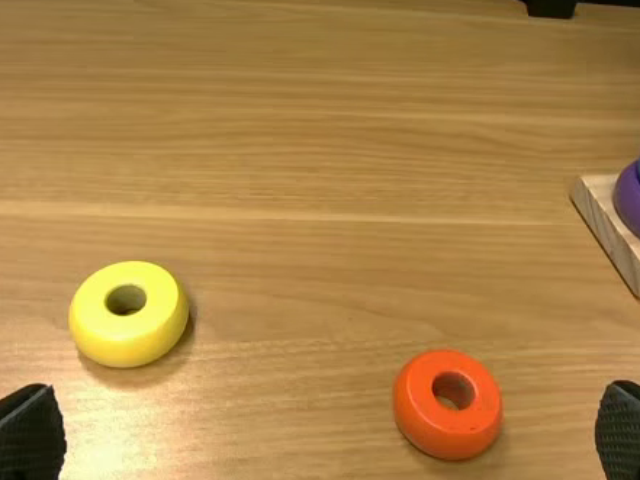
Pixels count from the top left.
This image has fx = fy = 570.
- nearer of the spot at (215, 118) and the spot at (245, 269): the spot at (245, 269)
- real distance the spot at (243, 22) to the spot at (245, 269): 11.1 inches
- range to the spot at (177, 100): 15.1 inches
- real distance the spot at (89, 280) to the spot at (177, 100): 7.1 inches
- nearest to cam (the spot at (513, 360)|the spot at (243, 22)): the spot at (513, 360)
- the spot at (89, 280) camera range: 9.6 inches
